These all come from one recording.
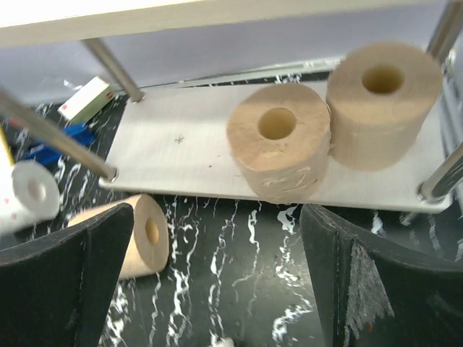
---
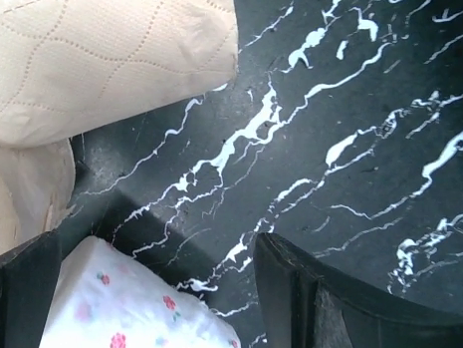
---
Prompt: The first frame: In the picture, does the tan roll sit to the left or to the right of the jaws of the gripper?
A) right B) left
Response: A

